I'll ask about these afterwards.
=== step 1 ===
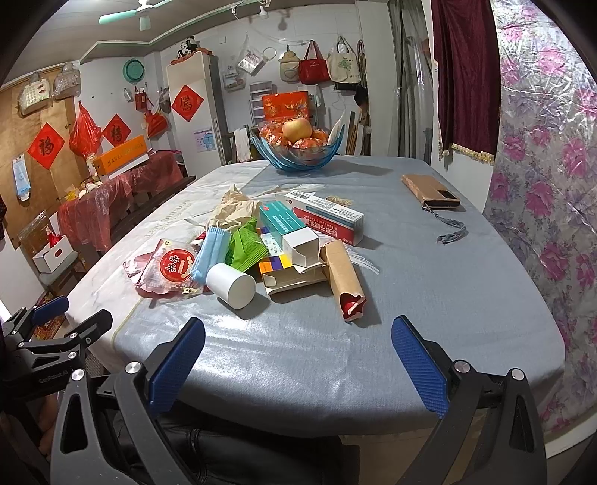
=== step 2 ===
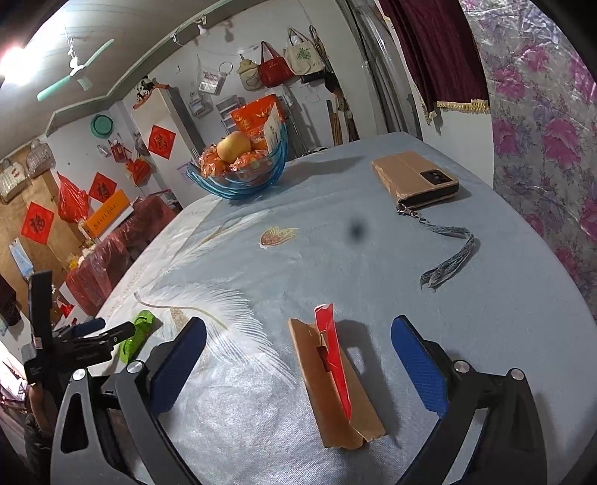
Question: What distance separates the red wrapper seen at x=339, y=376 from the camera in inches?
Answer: 4.3 inches

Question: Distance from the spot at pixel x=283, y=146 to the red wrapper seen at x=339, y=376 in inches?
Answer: 17.9 inches

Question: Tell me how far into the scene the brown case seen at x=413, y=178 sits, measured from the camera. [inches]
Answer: 9.8 inches

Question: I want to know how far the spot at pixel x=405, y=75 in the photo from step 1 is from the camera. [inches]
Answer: 62.1 inches

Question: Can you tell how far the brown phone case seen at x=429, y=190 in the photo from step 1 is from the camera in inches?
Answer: 15.4 inches

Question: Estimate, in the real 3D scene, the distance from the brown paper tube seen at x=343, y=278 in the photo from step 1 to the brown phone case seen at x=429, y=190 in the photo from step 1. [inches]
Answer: 12.4 inches

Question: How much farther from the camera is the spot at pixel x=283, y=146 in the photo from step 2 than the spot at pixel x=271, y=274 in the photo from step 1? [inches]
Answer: 7.9 inches

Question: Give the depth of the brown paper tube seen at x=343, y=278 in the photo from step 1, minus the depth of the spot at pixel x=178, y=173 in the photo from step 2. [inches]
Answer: -77.1 inches

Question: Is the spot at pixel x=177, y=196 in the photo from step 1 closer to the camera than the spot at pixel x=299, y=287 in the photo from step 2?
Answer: no

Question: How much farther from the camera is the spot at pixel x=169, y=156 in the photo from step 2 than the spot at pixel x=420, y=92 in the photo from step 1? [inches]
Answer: 35.7 inches

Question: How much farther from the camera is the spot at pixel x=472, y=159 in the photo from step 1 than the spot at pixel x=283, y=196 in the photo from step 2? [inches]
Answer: 11.9 inches

